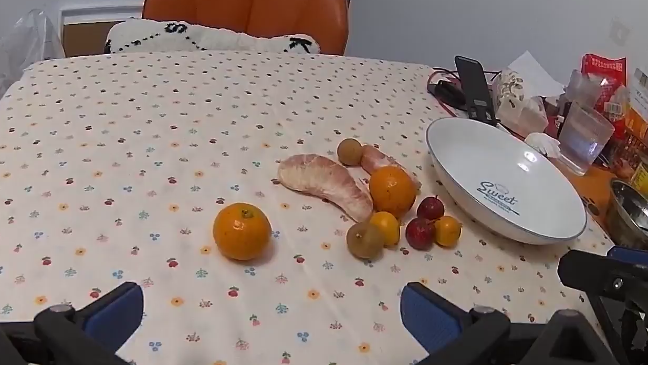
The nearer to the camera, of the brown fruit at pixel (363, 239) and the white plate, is the brown fruit.
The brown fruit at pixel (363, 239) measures 2.9 centimetres across.
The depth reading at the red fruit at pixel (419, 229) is 29.6 centimetres.
